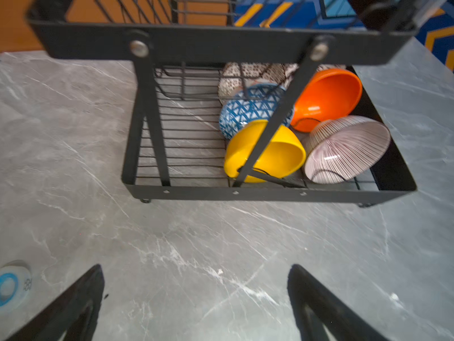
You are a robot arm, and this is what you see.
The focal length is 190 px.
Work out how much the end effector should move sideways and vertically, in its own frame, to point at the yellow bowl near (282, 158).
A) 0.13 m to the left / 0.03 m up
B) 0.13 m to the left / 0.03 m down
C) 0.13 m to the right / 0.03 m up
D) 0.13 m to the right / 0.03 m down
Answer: D) 0.13 m to the right / 0.03 m down
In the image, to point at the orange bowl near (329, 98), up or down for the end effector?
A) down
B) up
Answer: B) up
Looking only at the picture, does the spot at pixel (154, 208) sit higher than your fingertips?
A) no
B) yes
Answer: B) yes
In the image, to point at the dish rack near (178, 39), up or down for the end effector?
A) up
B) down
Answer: A) up
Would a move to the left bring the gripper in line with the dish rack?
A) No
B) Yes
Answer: B) Yes
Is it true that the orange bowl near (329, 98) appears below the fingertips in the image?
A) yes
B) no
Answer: B) no
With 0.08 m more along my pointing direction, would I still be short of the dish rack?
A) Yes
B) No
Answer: B) No
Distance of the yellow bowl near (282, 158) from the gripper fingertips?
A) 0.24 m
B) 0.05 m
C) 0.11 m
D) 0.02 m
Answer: A) 0.24 m
